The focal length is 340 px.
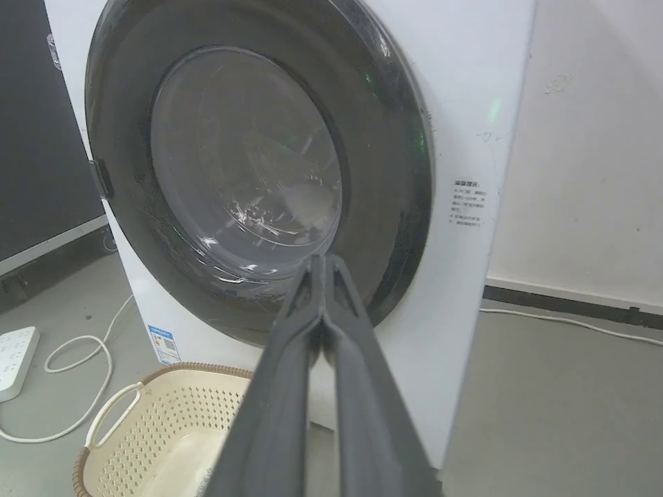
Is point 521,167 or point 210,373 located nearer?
point 210,373

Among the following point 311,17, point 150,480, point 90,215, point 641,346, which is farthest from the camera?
point 90,215

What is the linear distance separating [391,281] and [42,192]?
1.162 m

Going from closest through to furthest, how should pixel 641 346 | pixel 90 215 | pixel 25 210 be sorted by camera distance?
pixel 641 346
pixel 25 210
pixel 90 215

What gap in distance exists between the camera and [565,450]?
0.590 m

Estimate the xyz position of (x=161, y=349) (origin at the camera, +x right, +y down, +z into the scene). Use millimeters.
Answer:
(-368, 219, 709)

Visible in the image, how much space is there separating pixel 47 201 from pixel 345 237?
1.105m

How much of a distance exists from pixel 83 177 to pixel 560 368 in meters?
1.479

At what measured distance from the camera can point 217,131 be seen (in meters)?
0.458

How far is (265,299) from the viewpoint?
474mm

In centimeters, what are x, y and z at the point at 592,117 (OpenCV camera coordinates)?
(53.2, -26.9, 69.3)

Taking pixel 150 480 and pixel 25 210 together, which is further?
pixel 25 210

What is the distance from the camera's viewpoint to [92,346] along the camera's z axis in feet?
2.748

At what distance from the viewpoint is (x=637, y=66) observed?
630mm

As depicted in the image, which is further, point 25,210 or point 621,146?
point 25,210

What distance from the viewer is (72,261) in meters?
1.261

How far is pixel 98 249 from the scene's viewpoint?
132.6cm

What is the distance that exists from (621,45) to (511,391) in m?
0.701

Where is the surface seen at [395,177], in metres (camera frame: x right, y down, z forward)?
(0.059, -0.067, 0.318)

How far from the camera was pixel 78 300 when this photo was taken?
1.030m

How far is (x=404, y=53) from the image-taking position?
0.305 meters

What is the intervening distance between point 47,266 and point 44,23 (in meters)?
0.850

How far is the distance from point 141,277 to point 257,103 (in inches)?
16.20
